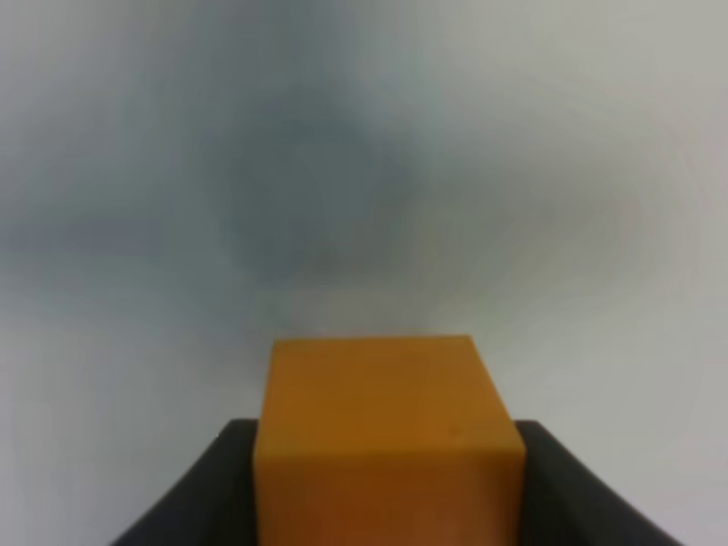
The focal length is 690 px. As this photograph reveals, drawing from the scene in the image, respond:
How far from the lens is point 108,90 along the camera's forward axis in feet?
0.465

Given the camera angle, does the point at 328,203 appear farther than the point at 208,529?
Yes

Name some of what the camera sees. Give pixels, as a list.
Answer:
- orange cube (386, 438)

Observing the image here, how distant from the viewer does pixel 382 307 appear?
172 millimetres

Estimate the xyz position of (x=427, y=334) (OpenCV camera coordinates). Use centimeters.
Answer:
(1.5, 1.5, 17.7)

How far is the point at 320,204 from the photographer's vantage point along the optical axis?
0.158 meters

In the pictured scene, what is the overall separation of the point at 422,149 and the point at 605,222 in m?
0.050

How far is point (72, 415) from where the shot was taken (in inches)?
6.87

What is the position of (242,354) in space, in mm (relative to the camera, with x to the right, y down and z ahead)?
(-32, 19, 173)

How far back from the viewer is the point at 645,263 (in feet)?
0.577

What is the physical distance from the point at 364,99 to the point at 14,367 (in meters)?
0.105

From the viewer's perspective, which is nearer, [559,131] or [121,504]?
[559,131]

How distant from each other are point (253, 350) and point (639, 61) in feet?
0.367

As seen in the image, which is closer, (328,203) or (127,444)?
(328,203)

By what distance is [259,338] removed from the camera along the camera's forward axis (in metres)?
0.172

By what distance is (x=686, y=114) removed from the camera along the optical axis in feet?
0.524

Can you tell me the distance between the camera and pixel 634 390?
0.634 feet
